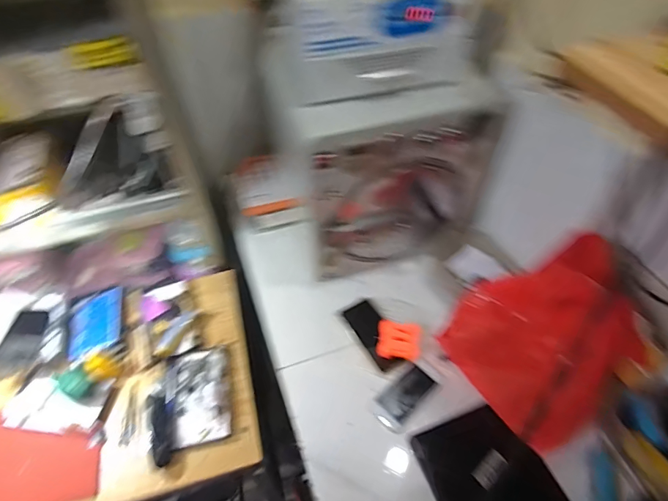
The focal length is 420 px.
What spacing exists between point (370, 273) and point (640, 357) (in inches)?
18.79

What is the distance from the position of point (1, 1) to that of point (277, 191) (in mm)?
566

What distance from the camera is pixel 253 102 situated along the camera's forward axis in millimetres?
940

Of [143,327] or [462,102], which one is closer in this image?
[462,102]

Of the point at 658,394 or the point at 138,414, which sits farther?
the point at 138,414

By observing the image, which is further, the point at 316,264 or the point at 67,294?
the point at 67,294

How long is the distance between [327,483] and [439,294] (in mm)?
410

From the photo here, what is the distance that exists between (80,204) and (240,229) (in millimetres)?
327

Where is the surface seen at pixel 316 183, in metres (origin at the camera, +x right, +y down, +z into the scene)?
(-0.028, -0.109, 0.691)

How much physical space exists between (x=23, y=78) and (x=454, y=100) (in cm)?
66.5

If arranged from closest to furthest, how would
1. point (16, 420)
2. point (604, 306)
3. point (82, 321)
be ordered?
point (604, 306)
point (16, 420)
point (82, 321)

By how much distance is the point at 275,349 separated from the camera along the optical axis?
0.820 m

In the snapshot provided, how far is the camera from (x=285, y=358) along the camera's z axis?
80.2 cm

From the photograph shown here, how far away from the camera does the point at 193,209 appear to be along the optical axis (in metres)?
0.898

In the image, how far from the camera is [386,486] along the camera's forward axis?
0.661 metres

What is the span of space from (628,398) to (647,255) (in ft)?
0.744

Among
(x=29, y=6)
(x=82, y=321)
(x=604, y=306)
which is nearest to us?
(x=604, y=306)

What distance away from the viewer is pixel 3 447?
2.496 ft

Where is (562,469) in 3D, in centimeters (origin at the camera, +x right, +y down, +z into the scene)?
(34.9, 33.4, 64.6)

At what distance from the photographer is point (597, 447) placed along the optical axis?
65.4cm

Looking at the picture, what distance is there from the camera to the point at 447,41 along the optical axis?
609mm

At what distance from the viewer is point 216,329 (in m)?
0.920

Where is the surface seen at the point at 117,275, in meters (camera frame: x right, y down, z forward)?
(-0.532, 0.062, 1.041)
